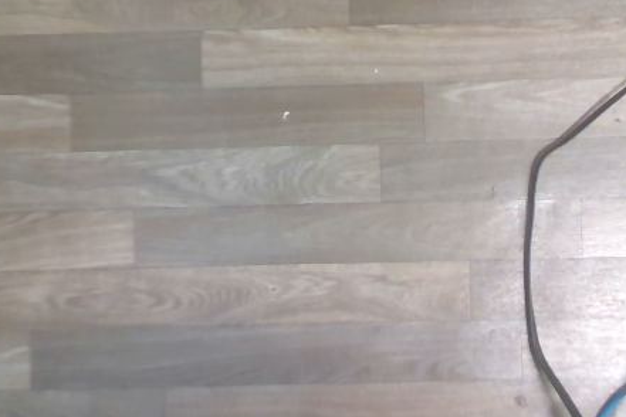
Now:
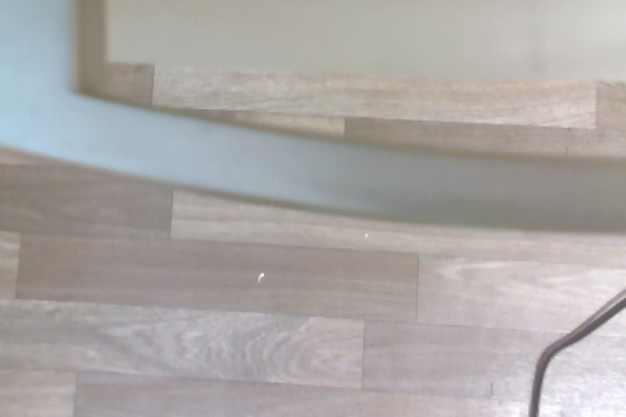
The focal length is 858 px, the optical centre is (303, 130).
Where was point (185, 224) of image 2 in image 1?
[214, 75]
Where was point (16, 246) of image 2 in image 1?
[67, 106]
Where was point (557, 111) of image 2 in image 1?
out of view
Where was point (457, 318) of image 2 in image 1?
[460, 134]
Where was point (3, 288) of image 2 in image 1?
[60, 144]
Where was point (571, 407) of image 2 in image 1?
[562, 200]
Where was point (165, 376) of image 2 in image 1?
[210, 206]
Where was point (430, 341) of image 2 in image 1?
[438, 156]
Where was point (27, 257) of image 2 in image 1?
[78, 115]
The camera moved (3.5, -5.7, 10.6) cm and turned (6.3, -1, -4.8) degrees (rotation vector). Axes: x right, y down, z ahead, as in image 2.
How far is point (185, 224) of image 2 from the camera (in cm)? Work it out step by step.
Same point in image 1: (214, 75)
Lens distortion: small
With the camera's turn undone = (214, 75) rotated by (-6.3, 1, 4.8) degrees = (230, 163)
Disparity in y = 163 − 224 = -61 px
Pixels from centre = 163 − 130 = 33 px
Depth = (focal length × move down − pixels from centre × move ahead) ÷ disparity = (858 × (-5.7) − 33 × 10.6) ÷ (-61) = (-4890.6 − 349.8) ÷ (-61) = -5240.4 ÷ (-61) = 85.9 cm
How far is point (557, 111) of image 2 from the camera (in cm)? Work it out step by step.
Same point in image 1: out of view, so can't triangulate
Depth ≈ 83.8 cm
